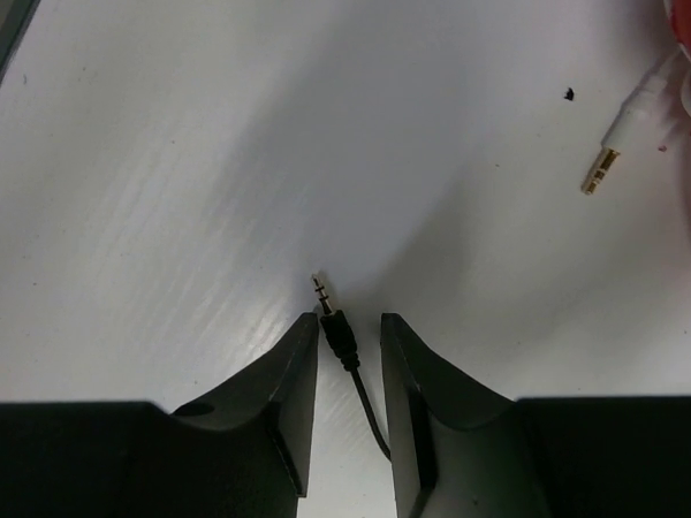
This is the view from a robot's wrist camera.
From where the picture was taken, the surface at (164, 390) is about 161 mm away.
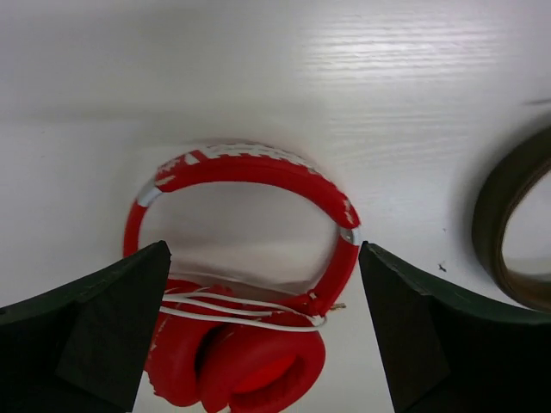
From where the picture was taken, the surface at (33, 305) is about 82 mm away.
